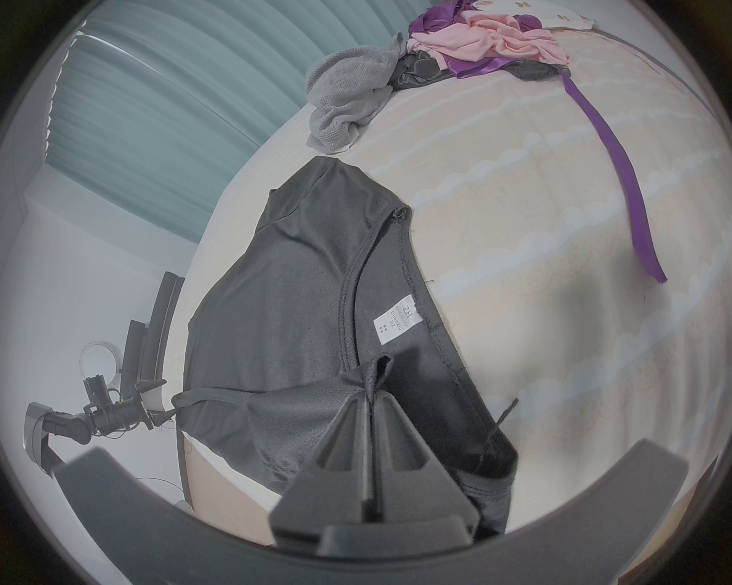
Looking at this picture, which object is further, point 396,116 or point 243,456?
point 396,116

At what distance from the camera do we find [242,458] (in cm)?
15.2

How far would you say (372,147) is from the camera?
218mm

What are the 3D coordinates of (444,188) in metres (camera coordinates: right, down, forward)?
(0.063, -0.083, 0.141)

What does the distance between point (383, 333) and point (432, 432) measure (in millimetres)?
66

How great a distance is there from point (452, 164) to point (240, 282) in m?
0.325

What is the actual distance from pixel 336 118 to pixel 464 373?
1.067 feet

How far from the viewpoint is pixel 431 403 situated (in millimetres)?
95

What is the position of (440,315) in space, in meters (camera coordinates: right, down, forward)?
(0.044, 0.013, 0.114)

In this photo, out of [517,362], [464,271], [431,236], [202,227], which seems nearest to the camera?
[517,362]

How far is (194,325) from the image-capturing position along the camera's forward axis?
396 millimetres

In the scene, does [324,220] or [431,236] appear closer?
[431,236]

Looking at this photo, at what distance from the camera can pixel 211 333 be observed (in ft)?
1.012

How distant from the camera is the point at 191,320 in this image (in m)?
0.427

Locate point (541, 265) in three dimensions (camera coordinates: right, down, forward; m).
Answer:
(0.099, -0.015, 0.088)

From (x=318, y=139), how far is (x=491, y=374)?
0.365 m

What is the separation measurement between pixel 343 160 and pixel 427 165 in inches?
5.43

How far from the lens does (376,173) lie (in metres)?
0.192

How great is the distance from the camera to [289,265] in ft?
0.706

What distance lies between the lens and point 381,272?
145 millimetres

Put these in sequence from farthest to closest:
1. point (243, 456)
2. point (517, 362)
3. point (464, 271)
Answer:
point (243, 456) → point (464, 271) → point (517, 362)

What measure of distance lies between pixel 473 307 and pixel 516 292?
2.6cm

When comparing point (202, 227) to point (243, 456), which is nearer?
point (243, 456)
